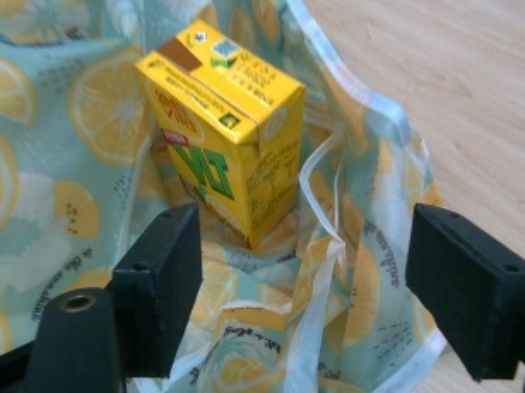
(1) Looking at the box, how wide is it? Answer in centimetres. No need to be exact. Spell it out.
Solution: Ten centimetres.
